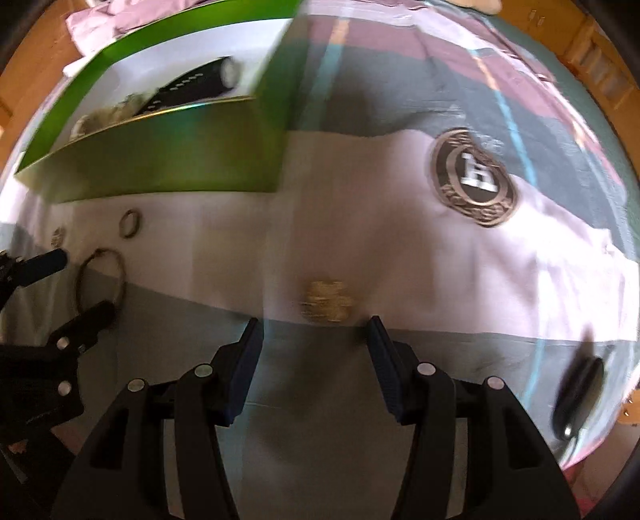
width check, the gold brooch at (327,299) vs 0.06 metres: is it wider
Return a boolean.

False

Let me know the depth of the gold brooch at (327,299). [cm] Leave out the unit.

12.6

